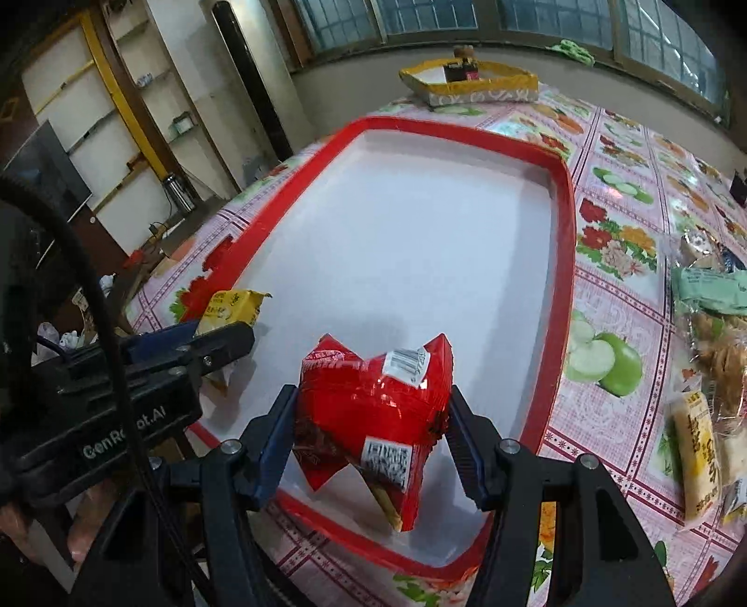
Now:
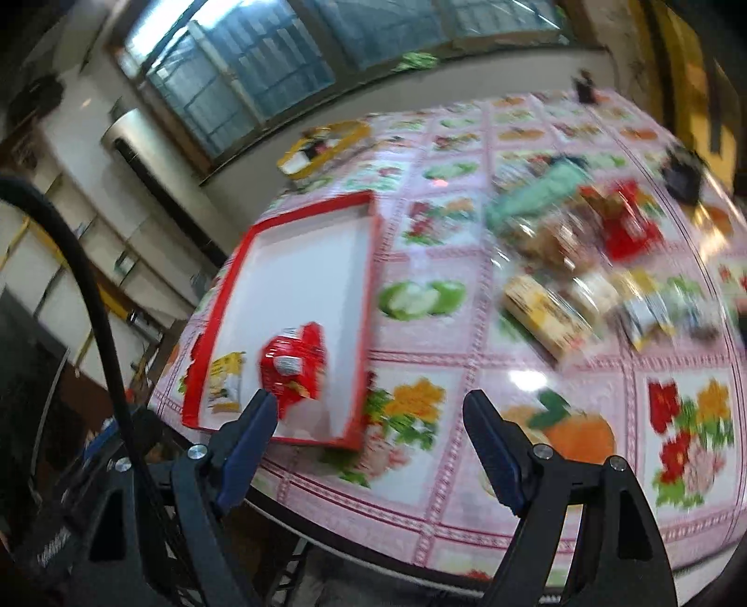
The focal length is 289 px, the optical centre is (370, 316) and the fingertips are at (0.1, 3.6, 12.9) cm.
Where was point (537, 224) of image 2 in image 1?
[723, 332]
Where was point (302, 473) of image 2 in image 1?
[333, 556]
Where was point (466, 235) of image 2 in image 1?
[646, 284]
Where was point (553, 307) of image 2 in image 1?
[711, 454]
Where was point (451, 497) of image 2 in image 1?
out of view
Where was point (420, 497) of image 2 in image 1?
out of view
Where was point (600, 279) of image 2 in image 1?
out of view
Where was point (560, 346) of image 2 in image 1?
[700, 507]
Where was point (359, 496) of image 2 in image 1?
out of view
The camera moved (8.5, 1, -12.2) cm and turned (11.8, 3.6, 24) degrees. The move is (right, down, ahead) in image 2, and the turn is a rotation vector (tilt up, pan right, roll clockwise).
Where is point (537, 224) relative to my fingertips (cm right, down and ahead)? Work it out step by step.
Match in image 1: (723, 332)
Lens distortion: too large to triangulate
Depth ≈ 21.6 cm
Right of the camera ≈ 14.9 cm
Down from the camera ≈ -8.2 cm
Offset = (right, down, depth) - fingertips = (14.9, -8.2, 21.6) - (0.1, 3.6, 12.9) = (14.8, -11.8, 8.7) cm
Would closing now pinch that exact spot? no
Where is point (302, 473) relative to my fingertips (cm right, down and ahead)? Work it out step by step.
Match in image 1: (333, 556)
Lens distortion: too large to triangulate
Depth ≈ 20.4 cm
Right of the camera ≈ -5.5 cm
Down from the camera ≈ 12.7 cm
Offset = (right, down, depth) - fingertips = (-5.5, 12.7, 20.4) - (0.1, 3.6, 12.9) = (-5.6, 9.1, 7.5) cm
Would closing now pinch that exact spot? no
